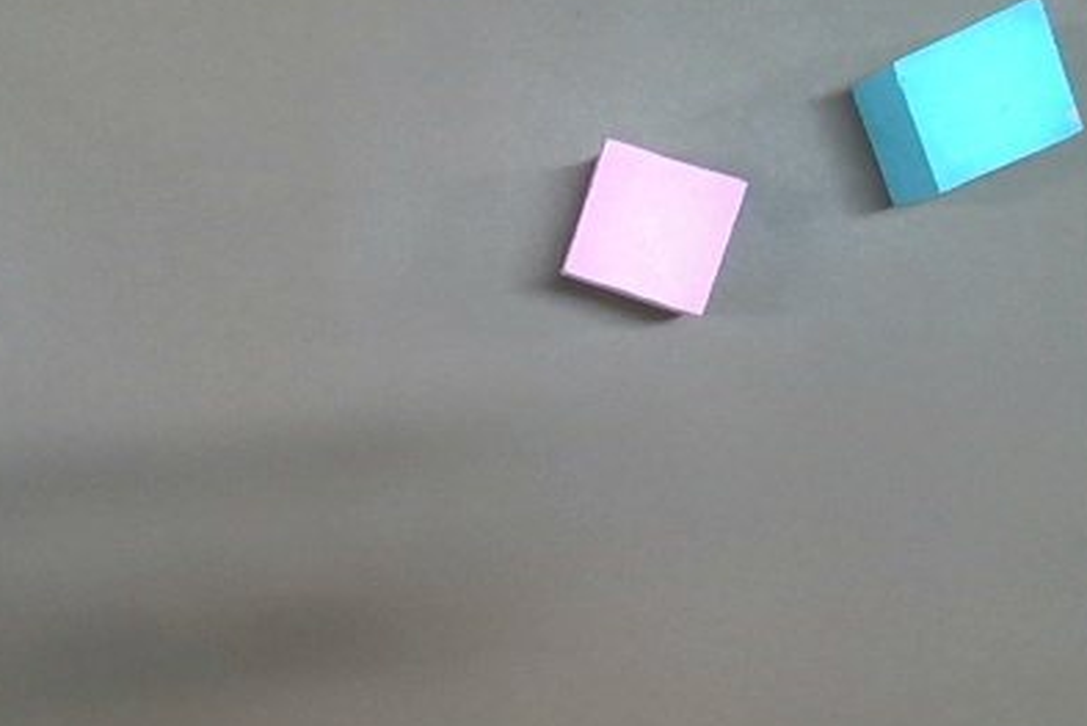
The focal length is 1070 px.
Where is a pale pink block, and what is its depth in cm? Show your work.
Position in the image: (657, 213)
Edges: (585, 206), (724, 251)
Apparent size = √((724 - 585)² + (251 - 206)²) = 146 px
True size ≈ 6.2 cm
Depth = focal length × true size / apparent size = 1070 × 6.2 / 146 = 45.4 cm
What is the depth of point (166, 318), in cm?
53.6
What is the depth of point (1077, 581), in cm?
52.1
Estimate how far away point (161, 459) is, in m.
0.550
